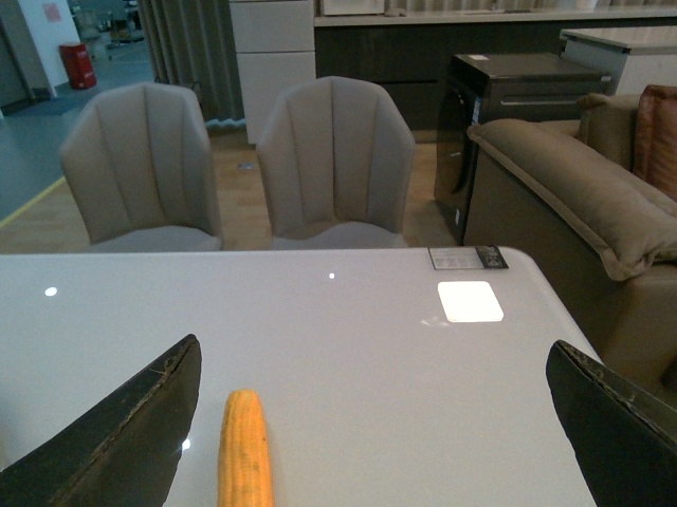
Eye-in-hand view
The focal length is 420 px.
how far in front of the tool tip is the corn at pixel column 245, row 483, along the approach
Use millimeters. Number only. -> 143
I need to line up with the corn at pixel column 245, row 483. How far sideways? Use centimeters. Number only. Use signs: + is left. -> +9.0
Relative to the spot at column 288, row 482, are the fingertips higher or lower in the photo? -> higher
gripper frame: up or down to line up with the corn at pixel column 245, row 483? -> down
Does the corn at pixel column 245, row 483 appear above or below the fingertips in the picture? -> below
